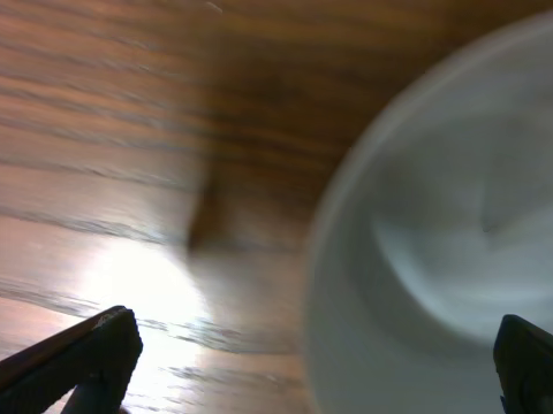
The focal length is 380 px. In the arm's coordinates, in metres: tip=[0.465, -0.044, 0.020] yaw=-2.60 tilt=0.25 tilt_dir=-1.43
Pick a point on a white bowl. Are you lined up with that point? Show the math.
White bowl: pixel (502, 206)
Going straight down, the gripper lands at: (302, 292)
Error right in the image ~ 0.066 m
Error up in the image ~ 0.029 m
Image right, in the arm's axes = (cos(yaw), sin(yaw)) = (cos(-2.60), sin(-2.60)) = (-0.857, -0.516)
Image up, in the arm's axes = (-sin(yaw), cos(yaw)) = (0.516, -0.857)
Move = error right * image right + error up * image up = 0.066 * (-0.857, -0.516) + 0.029 * (0.516, -0.857) = (-0.042, -0.059) m
Target = tip + move = (0.465, -0.044) + (-0.042, -0.059) = (0.423, -0.103) m
Distance to move = sqrt((-0.042)**2 + (-0.059)**2) = 0.072 m
Lined up (within 0.02 m)? 0.072 >= 0.02, so no
